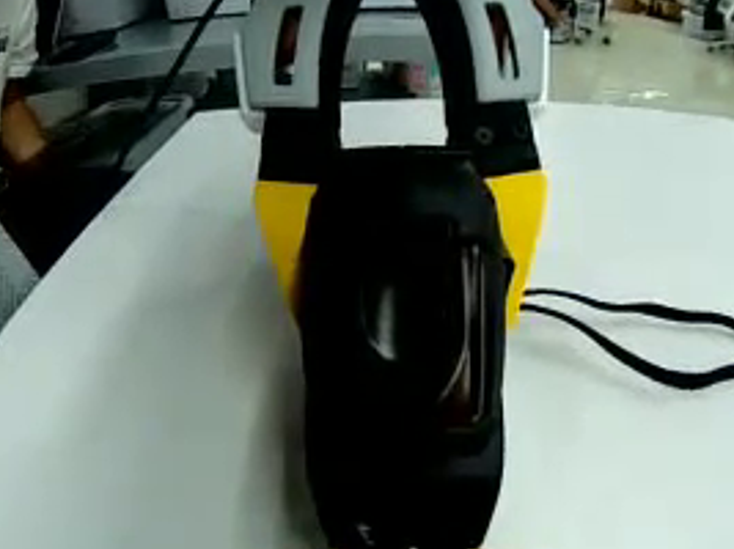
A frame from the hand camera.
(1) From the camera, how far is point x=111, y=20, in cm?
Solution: About 113.6 cm
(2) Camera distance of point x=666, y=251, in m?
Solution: About 0.260 m
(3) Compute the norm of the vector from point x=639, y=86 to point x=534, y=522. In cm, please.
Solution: About 357.5 cm
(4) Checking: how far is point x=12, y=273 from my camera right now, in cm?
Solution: About 26.9 cm
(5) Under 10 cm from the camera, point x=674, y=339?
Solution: No
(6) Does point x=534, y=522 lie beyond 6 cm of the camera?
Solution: Yes
